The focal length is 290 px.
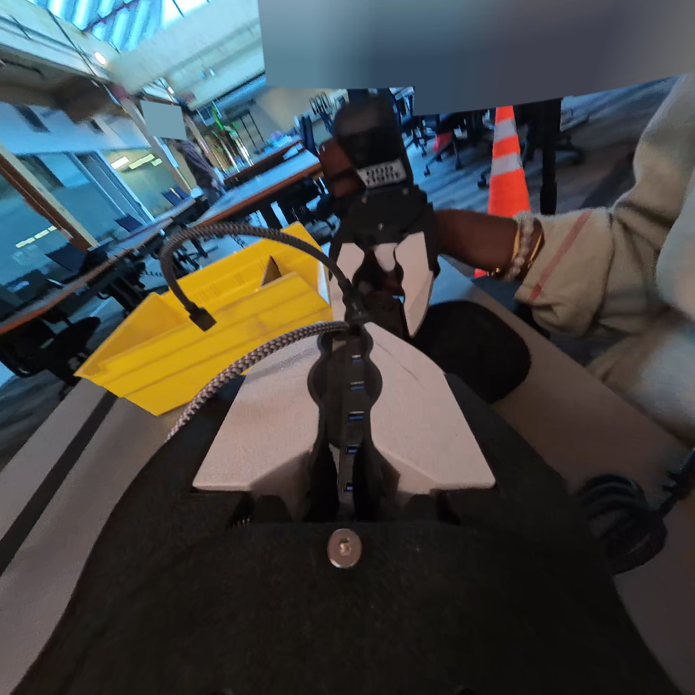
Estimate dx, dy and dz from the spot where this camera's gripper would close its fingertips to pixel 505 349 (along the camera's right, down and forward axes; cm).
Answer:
(12.2, 1.1, 8.1)

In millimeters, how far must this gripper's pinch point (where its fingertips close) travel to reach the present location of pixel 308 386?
59

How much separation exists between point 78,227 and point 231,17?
417.2cm

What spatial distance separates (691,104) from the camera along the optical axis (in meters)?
0.21

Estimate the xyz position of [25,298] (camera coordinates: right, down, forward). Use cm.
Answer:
(-445.4, -67.3, 402.9)

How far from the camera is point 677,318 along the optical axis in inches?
8.74

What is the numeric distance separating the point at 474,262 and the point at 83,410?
663 millimetres

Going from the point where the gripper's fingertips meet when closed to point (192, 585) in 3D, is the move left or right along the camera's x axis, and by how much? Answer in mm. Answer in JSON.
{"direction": "left", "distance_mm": 23}

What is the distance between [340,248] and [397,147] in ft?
0.30

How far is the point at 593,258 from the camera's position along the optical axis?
266mm

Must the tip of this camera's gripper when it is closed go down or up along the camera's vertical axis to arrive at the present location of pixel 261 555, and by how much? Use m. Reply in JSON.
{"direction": "down", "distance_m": 0.044}

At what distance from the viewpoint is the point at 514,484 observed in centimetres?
6.3

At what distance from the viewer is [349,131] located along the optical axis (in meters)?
0.21

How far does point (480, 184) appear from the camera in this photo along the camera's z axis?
7.684ft

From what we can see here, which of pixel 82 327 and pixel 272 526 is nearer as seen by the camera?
pixel 272 526

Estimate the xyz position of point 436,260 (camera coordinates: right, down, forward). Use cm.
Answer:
(7.3, -7.2, 24.1)

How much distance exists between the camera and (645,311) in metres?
0.28

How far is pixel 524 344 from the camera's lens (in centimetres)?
22.7

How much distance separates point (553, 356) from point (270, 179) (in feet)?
6.52

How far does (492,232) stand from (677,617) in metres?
0.28

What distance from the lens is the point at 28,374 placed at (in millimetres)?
2213

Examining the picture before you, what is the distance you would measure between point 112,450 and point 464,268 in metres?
1.17

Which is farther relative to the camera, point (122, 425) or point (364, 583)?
point (122, 425)

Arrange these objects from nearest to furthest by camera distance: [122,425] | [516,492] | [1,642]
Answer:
[516,492] → [1,642] → [122,425]

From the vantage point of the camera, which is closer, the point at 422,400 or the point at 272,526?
the point at 272,526

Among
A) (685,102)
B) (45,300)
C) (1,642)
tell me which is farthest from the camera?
(45,300)

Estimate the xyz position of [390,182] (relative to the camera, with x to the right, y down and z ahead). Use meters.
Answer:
(0.039, -0.153, 0.270)
